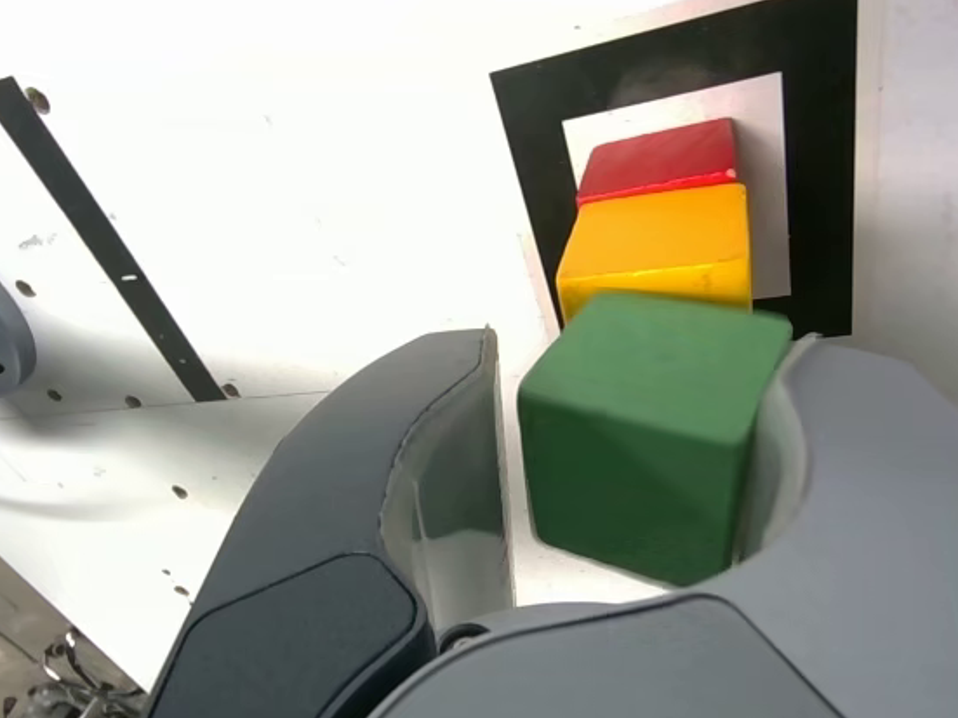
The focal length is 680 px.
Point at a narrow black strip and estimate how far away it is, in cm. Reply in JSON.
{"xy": [2, 94], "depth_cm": 24.6}
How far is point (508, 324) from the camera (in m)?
0.255
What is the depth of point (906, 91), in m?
0.177
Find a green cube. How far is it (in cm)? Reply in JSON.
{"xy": [640, 402], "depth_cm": 11.2}
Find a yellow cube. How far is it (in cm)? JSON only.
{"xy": [678, 242], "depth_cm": 14.8}
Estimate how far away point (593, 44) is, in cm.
18.8
